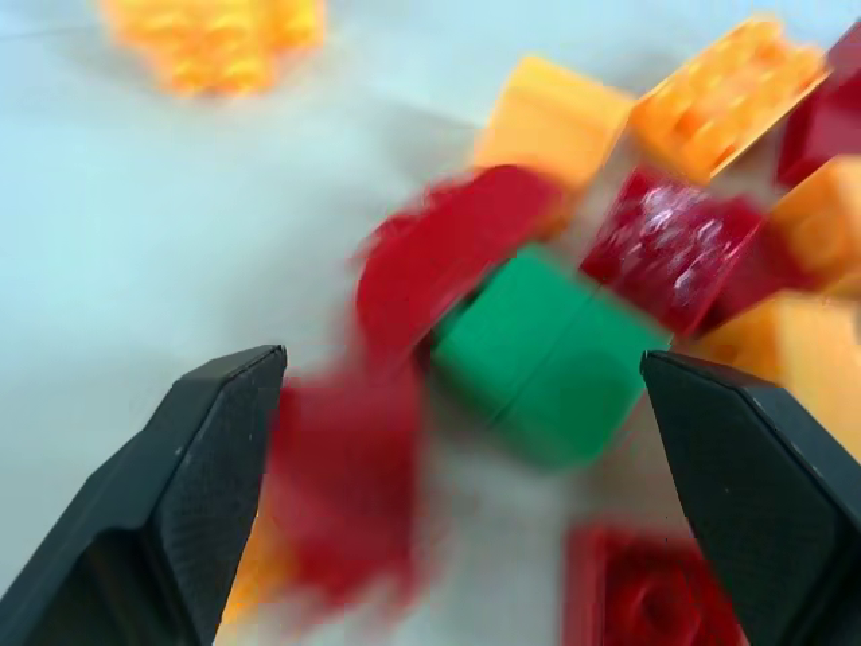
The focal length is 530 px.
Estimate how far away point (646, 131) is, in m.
0.163
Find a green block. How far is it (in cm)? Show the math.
Pixel: (545, 350)
Edges: (465, 307), (626, 414)
Apparent span = √((626 − 465)² + (414 − 307)²) = 193 px
True span ≈ 3.9 cm
Depth = focal length × true span ÷ apparent span = 530 × 3.9 ÷ 193 = 10.7 cm
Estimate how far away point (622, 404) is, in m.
0.106
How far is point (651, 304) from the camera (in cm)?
12.1
